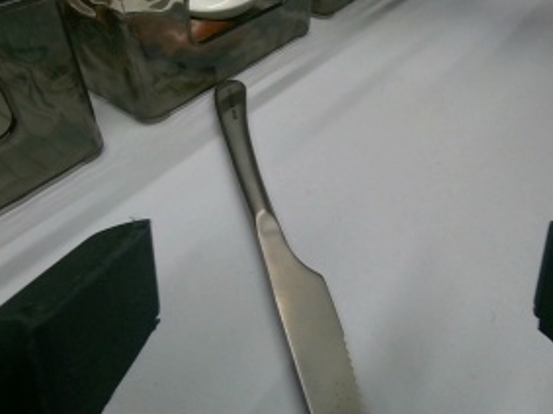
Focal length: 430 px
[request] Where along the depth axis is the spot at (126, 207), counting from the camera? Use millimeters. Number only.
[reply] 194
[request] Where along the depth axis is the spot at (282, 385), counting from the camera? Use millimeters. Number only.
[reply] 142
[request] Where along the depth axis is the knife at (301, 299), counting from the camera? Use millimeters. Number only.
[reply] 159
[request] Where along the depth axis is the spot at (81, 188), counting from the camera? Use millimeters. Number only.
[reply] 201
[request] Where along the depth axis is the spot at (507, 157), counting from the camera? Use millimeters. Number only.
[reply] 223
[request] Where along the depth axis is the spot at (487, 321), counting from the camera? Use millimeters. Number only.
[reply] 158
